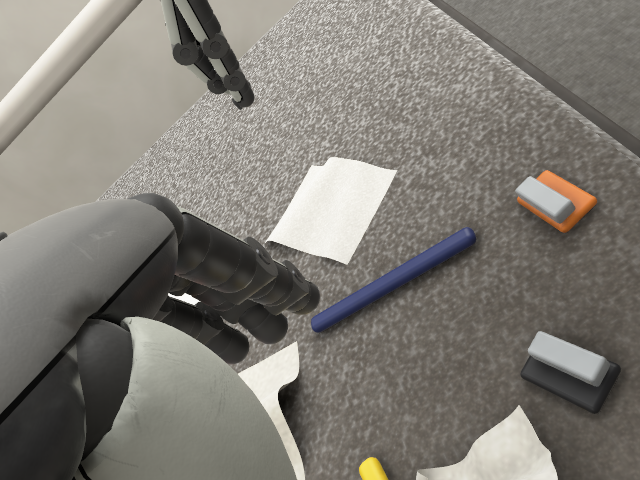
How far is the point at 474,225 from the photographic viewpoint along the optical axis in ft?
1.296

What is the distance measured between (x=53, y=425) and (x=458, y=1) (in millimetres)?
2078

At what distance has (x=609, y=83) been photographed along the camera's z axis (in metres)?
1.340

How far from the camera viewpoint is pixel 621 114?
4.184 ft

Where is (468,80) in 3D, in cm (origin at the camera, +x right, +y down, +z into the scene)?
(12.3, -13.2, 47.9)

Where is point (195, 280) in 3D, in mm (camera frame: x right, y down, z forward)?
(-29, 9, 135)

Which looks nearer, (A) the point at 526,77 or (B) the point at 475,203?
(B) the point at 475,203

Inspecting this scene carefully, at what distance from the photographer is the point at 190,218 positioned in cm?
12.5

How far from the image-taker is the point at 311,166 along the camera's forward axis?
0.562 m

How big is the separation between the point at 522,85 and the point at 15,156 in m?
2.272

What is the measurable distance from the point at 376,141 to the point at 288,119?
0.522ft

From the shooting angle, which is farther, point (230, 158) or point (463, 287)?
point (230, 158)

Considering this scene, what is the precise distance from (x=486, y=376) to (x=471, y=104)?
22.8 centimetres

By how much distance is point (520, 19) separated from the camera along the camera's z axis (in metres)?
1.663

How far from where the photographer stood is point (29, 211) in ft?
7.922

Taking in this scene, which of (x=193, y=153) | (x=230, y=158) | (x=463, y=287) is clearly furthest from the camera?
(x=193, y=153)

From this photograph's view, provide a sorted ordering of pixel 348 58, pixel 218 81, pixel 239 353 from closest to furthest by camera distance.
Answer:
1. pixel 239 353
2. pixel 218 81
3. pixel 348 58

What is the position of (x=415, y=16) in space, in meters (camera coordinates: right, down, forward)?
(0.096, -0.226, 0.583)

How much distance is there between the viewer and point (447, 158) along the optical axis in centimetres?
44.6

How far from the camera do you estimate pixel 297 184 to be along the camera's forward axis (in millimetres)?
563

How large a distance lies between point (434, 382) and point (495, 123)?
0.201 m

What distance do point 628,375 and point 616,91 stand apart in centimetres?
122.6

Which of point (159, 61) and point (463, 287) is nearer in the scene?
point (463, 287)
